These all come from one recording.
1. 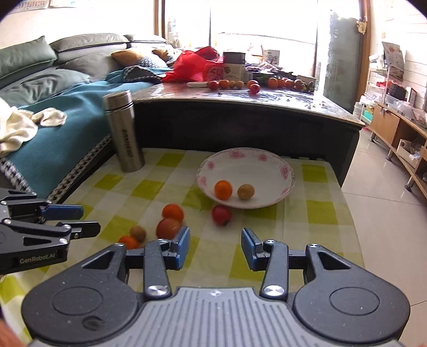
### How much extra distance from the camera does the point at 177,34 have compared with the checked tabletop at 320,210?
Approximately 1955 mm

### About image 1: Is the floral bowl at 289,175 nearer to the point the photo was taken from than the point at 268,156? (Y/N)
Y

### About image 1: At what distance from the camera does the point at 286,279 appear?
Approximately 63 mm

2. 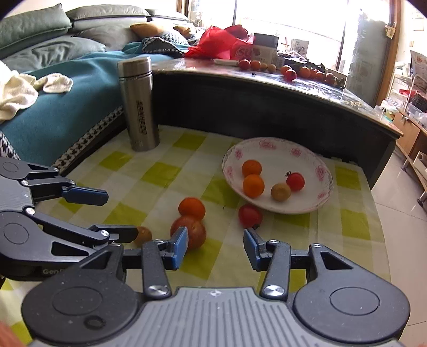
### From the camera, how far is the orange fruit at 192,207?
Approximately 247 mm

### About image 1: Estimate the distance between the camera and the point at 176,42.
Approximately 2331 mm

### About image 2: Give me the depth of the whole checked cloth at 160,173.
Approximately 337 mm

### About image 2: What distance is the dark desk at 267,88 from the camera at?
Approximately 327 mm

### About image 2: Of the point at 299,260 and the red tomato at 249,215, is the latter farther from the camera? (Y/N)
Y

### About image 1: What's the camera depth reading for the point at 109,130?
Approximately 383 mm

